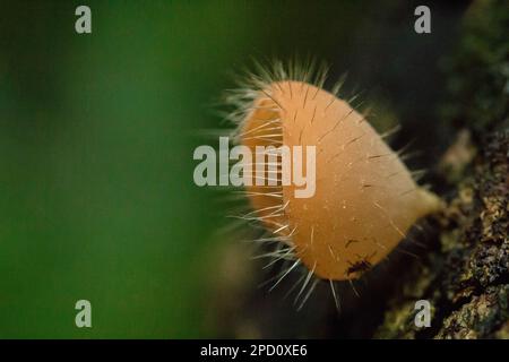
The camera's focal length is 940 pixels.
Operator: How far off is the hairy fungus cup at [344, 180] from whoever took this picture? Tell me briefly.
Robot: Roughly 7.6 cm.
